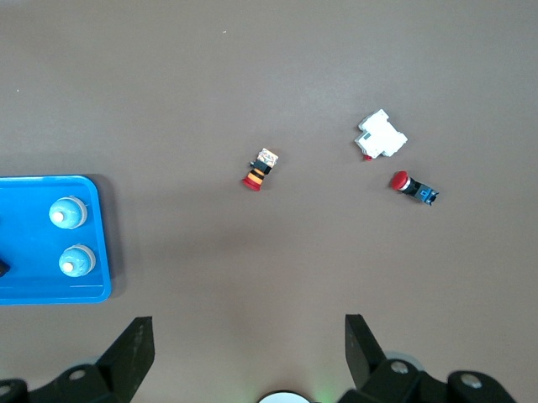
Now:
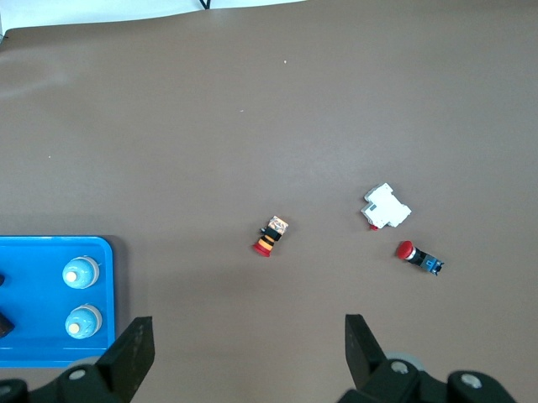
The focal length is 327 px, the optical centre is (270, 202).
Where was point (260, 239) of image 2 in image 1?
[249, 173]
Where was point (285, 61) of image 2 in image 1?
out of view
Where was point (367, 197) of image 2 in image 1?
[361, 126]
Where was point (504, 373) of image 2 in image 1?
[490, 297]
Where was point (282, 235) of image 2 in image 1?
[272, 168]
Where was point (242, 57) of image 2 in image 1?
out of view
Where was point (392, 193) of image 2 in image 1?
[387, 120]
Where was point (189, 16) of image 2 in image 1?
out of view
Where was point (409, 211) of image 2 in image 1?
[405, 140]
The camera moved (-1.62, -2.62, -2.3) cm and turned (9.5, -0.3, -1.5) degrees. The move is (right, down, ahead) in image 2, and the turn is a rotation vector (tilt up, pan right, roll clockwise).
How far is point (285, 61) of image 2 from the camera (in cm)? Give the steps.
Same point in image 1: out of view, so can't triangulate
Depth by eye ≈ 63.6 cm
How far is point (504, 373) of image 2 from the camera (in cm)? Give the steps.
Same point in image 1: (490, 297)
Lens distortion: small
Corrected for the turn = (490, 297) rotated by (-9.5, 0.3, 1.5) degrees = (504, 366)
Parallax in y = 366 - 373 = -7 px, too small to triangulate
Depth by eye ≈ 63.8 cm
